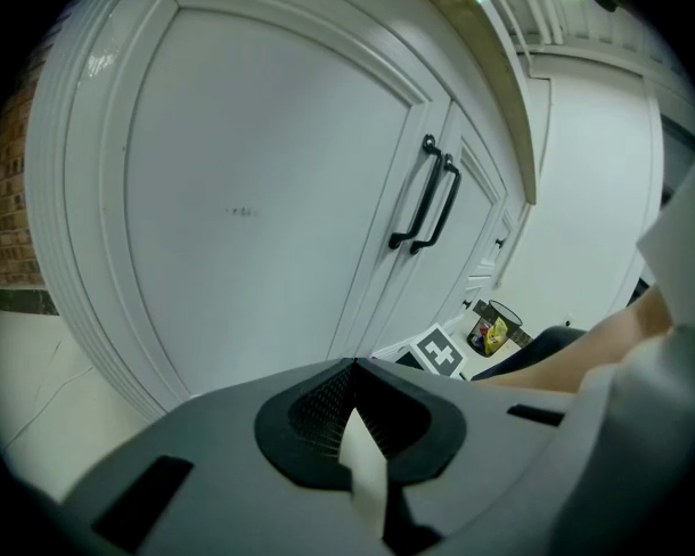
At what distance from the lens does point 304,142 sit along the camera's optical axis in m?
0.094

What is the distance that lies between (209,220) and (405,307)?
26.8cm

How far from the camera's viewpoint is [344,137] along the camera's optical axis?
104mm

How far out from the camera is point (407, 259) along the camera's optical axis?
7.94 inches

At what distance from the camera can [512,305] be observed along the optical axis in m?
1.050

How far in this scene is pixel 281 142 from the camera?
0.088 m

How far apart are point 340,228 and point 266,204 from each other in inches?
2.46

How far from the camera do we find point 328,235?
0.141m

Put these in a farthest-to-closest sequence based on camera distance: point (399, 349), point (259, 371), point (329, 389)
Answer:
1. point (399, 349)
2. point (259, 371)
3. point (329, 389)

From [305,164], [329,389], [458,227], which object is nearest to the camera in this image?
[329,389]

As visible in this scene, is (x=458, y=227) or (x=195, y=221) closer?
(x=195, y=221)

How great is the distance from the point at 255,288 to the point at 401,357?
165 mm

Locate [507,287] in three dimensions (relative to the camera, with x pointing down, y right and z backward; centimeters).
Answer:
(7.8, 128.6, -107.6)

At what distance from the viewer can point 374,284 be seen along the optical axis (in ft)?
0.648

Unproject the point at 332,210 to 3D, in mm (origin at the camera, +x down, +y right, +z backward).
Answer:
(-54, -12, -131)

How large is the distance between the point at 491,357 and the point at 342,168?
48.10 inches

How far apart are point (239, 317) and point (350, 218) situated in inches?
5.07

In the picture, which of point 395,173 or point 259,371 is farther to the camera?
point 259,371

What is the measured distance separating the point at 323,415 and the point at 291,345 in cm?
12.4

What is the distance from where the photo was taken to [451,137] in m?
0.138

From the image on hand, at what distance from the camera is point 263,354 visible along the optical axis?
0.170 metres

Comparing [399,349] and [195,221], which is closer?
[195,221]

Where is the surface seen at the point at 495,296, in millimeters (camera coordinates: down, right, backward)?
(157, 1225, -1158)
